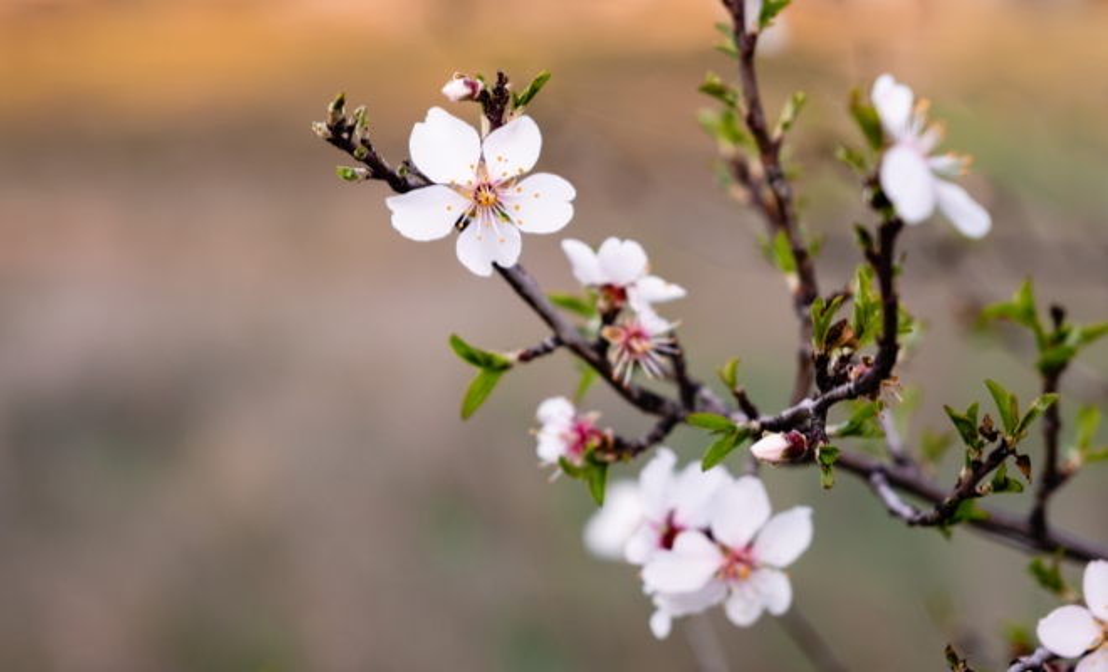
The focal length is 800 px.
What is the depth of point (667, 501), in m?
0.187
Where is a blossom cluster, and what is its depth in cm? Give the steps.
Position in the image: (700, 541)
Edge pixels: (598, 511), (786, 567)
Size in the image = √((786 − 598)² + (567 − 511)²) = 196 px
True size ≈ 4.4 cm
Distance = focal length × true size ÷ size in the image = 800 × 4.4 ÷ 196 = 18.0 cm
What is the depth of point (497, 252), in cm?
14.7
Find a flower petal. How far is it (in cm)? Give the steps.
Position in the image: (682, 565)
Edge pixels: (643, 585), (717, 548)
Size in the image = √((717 − 643)² + (585 − 548)²) = 83 px
True size ≈ 1.7 cm
Distance = focal length × true size ÷ size in the image = 800 × 1.7 ÷ 83 = 16.4 cm
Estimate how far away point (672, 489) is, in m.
0.188
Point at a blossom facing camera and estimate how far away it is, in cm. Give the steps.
Position in the image: (480, 190)
Edge pixels: (412, 158), (571, 217)
Size in the image = √((571 − 412)² + (217 − 158)²) = 170 px
True size ≈ 3.2 cm
Distance = focal length × true size ÷ size in the image = 800 × 3.2 ÷ 170 = 15.1 cm
